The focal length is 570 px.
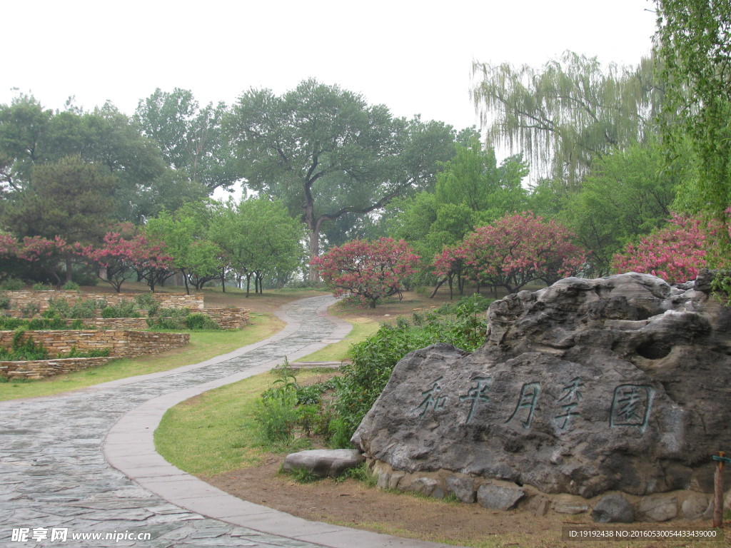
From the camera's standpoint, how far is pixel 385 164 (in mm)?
45531

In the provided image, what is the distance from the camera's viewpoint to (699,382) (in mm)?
4859

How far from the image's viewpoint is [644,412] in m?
4.91

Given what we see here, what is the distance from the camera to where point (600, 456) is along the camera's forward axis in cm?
482

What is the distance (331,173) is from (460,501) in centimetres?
4759

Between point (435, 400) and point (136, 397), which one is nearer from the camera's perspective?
point (435, 400)

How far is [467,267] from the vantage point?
26734 millimetres

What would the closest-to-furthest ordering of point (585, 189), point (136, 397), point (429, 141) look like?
point (136, 397) < point (585, 189) < point (429, 141)

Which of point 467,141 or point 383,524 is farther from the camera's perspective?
point 467,141

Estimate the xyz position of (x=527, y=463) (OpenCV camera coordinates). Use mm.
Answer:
(1441, 1689, 5121)

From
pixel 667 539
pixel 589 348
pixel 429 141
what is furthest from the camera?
pixel 429 141

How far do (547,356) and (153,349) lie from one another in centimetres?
1492

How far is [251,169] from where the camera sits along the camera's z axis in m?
45.8

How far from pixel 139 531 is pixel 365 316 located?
2220 centimetres

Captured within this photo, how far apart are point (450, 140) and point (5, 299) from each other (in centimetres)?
3395

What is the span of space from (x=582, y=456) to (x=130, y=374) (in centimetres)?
1281

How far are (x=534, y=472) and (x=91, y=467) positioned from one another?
4.90 metres

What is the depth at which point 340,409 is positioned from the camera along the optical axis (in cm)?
759

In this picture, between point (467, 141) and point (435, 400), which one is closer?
point (435, 400)

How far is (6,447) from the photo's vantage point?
751 cm

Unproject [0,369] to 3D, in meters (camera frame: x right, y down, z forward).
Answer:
(-9.25, 2.41, 14.55)

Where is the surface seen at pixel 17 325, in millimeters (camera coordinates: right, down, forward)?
(-11659, 1734, 19250)

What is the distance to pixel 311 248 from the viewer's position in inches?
1854
